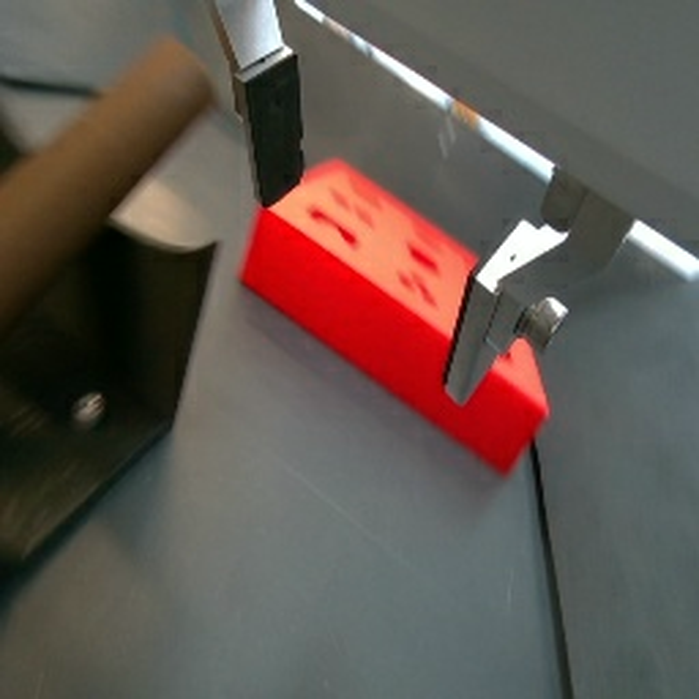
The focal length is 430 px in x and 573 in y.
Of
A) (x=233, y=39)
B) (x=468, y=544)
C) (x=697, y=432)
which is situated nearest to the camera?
(x=233, y=39)

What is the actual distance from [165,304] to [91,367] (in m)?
0.048

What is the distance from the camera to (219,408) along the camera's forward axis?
0.739 feet

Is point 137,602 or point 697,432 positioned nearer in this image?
point 137,602

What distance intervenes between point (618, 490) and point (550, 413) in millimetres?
108

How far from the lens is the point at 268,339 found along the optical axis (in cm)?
28.8

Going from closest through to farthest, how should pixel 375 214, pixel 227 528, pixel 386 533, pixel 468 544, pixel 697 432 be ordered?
pixel 227 528
pixel 386 533
pixel 468 544
pixel 697 432
pixel 375 214

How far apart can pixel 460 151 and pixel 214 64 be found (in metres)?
0.343

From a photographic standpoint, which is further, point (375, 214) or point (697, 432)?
point (375, 214)

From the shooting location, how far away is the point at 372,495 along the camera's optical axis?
0.771 ft

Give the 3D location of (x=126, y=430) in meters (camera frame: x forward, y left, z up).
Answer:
(0.179, 0.091, -0.026)

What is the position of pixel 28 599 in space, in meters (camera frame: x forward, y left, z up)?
(0.132, 0.098, -0.059)

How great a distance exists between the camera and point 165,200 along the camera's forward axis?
351 mm

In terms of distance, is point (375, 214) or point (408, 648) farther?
point (375, 214)

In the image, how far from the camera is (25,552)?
0.133 meters

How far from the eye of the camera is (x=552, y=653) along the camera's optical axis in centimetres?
21.8

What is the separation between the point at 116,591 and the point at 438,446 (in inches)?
8.33

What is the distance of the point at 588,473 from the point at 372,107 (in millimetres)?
414

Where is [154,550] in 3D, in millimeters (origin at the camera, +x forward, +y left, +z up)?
(160, 71, -57)

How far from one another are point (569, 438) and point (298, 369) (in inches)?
8.90

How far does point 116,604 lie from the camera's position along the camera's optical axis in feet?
0.467

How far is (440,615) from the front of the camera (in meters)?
0.202

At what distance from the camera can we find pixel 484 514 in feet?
0.884
